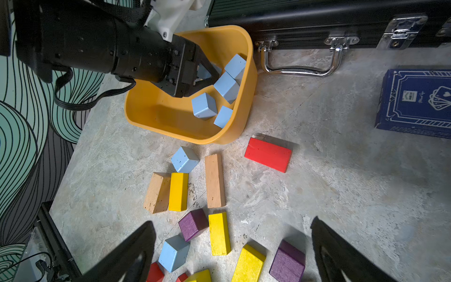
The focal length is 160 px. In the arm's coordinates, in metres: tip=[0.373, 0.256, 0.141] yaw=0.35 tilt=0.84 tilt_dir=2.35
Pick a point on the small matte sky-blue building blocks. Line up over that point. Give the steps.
Small matte sky-blue building blocks: pixel (227, 87)
Where the gripper would land: (272, 207)
Error right in the image ≈ -0.050 m
Error up in the image ≈ 0.162 m
Image right, in the arm's axes = (cos(yaw), sin(yaw)) = (cos(0.35), sin(0.35)) = (0.939, 0.343)
Image up, in the arm's axes = (-sin(yaw), cos(yaw)) = (-0.343, 0.939)
Move = error right × image right + error up × image up = -0.050 × (0.939, 0.343) + 0.162 × (-0.343, 0.939) = (-0.103, 0.135) m
New position = tip + move = (0.373, 0.256) + (-0.103, 0.135) = (0.270, 0.391) m
Distance to move = √((-0.103)² + 0.135²) = 0.170 m
Lined up before moving (within 0.02 m)? 0.170 ≥ 0.02, so no
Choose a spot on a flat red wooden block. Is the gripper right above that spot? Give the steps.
Flat red wooden block: pixel (267, 154)
Where the gripper would land: (272, 207)
Error right in the image ≈ 0.001 m
Error up in the image ≈ 0.064 m
Image right, in the arm's axes = (cos(yaw), sin(yaw)) = (cos(0.35), sin(0.35)) = (0.939, 0.343)
Image up, in the arm's axes = (-sin(yaw), cos(yaw)) = (-0.343, 0.939)
Move = error right × image right + error up × image up = 0.001 × (0.939, 0.343) + 0.064 × (-0.343, 0.939) = (-0.021, 0.060) m
New position = tip + move = (0.373, 0.256) + (-0.021, 0.060) = (0.352, 0.316) m
Distance to move = √((-0.021)² + 0.060²) = 0.064 m
Lined up (within 0.02 m)? 0.064 ≥ 0.02, so no
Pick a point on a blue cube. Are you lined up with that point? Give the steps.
Blue cube: pixel (184, 159)
Where the gripper would land: (272, 207)
Error right in the image ≈ -0.128 m
Error up in the image ≈ 0.063 m
Image right, in the arm's axes = (cos(yaw), sin(yaw)) = (cos(0.35), sin(0.35)) = (0.939, 0.343)
Image up, in the arm's axes = (-sin(yaw), cos(yaw)) = (-0.343, 0.939)
Move = error right × image right + error up × image up = -0.128 × (0.939, 0.343) + 0.063 × (-0.343, 0.939) = (-0.142, 0.015) m
New position = tip + move = (0.373, 0.256) + (-0.142, 0.015) = (0.231, 0.271) m
Distance to move = √((-0.142)² + 0.015²) = 0.143 m
Lined up (within 0.02 m)? 0.143 ≥ 0.02, so no
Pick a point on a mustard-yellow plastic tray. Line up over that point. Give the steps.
Mustard-yellow plastic tray: pixel (251, 73)
Where the gripper would land: (272, 207)
Error right in the image ≈ -0.007 m
Error up in the image ≈ 0.160 m
Image right, in the arm's axes = (cos(yaw), sin(yaw)) = (cos(0.35), sin(0.35)) = (0.939, 0.343)
Image up, in the arm's axes = (-sin(yaw), cos(yaw)) = (-0.343, 0.939)
Move = error right × image right + error up × image up = -0.007 × (0.939, 0.343) + 0.160 × (-0.343, 0.939) = (-0.061, 0.148) m
New position = tip + move = (0.373, 0.256) + (-0.061, 0.148) = (0.312, 0.404) m
Distance to move = √((-0.061)² + 0.148²) = 0.160 m
Lined up before moving (within 0.02 m)? 0.160 ≥ 0.02, so no
